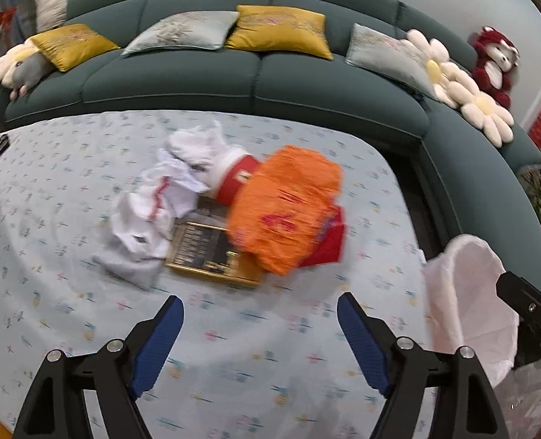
[request] Checking: how far is the spot at (186,249) from my camera right now?
[reply] 22.8 centimetres
[request] Estimate depth: the spot at (418,156).
[reply] 82.0 centimetres
[request] The spot at (99,147) or the spot at (416,82), farther from camera?
[reply] the spot at (416,82)
[request] Between the spot at (444,149) and the spot at (357,54), how much farther out is the latter?
[reply] 13.5 centimetres
[request] For this image, determine the depth of the spot at (101,231).
[reply] 23.2 centimetres
